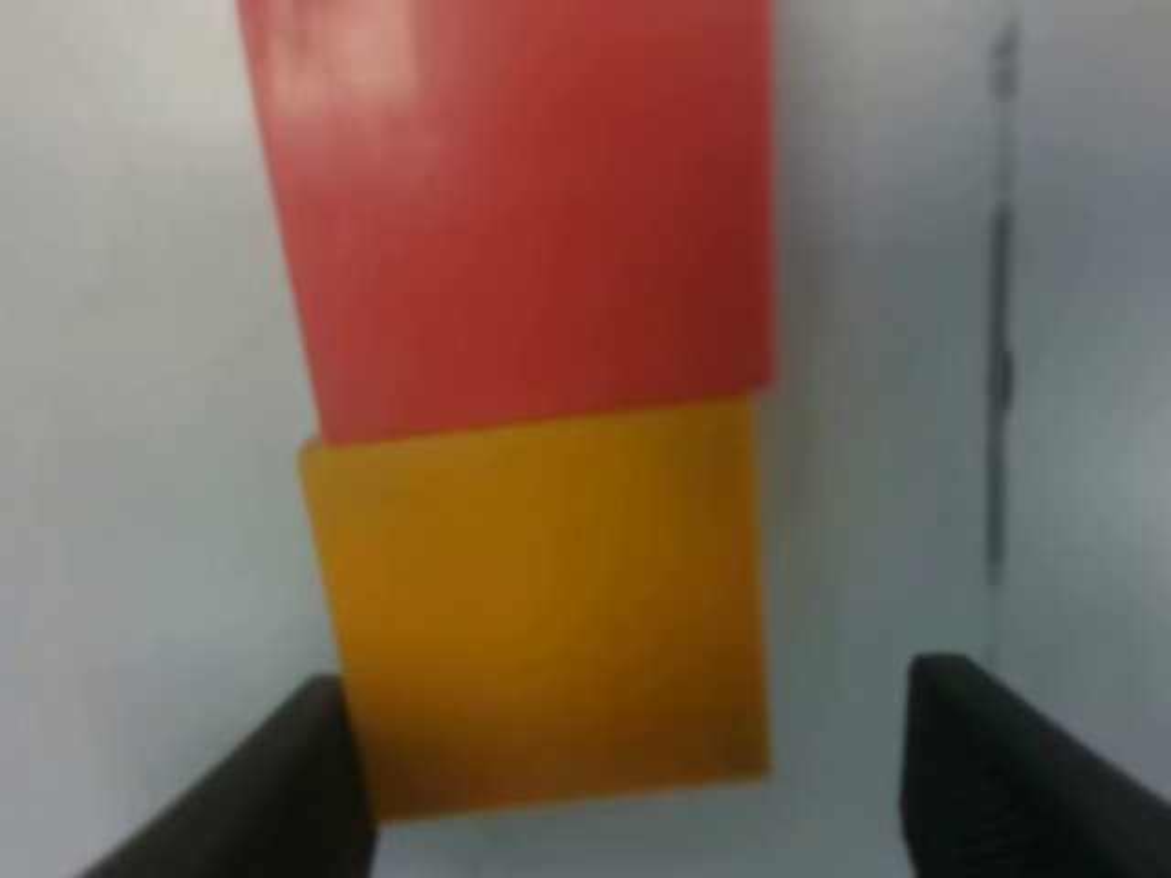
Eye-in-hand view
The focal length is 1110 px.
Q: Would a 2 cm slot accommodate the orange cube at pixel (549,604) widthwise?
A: Nope.
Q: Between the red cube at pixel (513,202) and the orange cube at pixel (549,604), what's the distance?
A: Approx. 3.5 cm.
